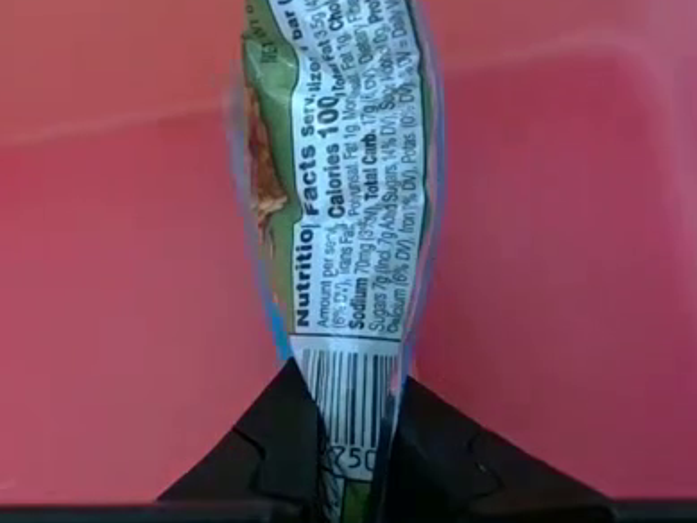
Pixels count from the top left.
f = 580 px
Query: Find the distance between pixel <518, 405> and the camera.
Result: 5.7 inches, roughly.
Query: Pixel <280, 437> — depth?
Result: Its depth is about 2.8 inches.
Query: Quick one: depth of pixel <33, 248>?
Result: About 6.7 inches from the camera.
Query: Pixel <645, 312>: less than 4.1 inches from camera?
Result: No
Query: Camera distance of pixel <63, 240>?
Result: About 6.6 inches from the camera.
